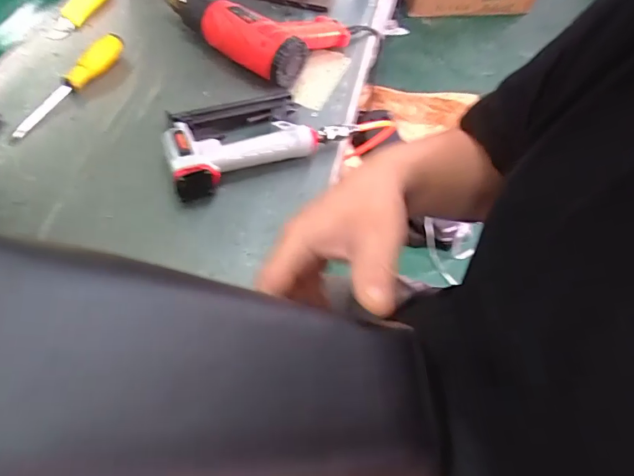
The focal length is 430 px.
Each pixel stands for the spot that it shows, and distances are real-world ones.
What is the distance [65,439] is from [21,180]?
0.44 metres

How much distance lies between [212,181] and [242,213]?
52 mm

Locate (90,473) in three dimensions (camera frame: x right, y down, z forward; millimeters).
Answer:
(-90, 93, 162)

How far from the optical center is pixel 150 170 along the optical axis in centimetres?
52.3

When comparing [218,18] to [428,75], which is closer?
[218,18]

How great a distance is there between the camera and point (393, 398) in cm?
21.9

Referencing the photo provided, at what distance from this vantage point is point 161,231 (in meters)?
0.48

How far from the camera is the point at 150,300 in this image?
198 millimetres

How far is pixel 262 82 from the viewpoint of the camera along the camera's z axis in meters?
0.63

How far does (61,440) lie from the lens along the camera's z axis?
0.16 metres

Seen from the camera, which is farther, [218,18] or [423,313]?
[218,18]

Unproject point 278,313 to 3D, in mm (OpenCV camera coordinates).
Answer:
(-21, 39, 224)

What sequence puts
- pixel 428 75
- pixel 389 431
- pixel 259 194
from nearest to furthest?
pixel 389 431
pixel 259 194
pixel 428 75

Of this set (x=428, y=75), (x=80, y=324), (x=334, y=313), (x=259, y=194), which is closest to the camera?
(x=80, y=324)

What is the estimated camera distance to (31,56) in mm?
599

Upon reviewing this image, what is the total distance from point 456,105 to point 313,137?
1.27 metres

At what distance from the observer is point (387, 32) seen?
211.2 cm

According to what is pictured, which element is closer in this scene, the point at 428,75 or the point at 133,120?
the point at 133,120

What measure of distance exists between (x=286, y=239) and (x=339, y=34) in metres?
0.52

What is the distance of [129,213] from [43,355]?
0.34m

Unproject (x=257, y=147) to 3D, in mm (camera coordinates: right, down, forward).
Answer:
(-74, -111, 515)

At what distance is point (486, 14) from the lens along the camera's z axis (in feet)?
7.29

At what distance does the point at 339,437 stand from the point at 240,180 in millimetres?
383
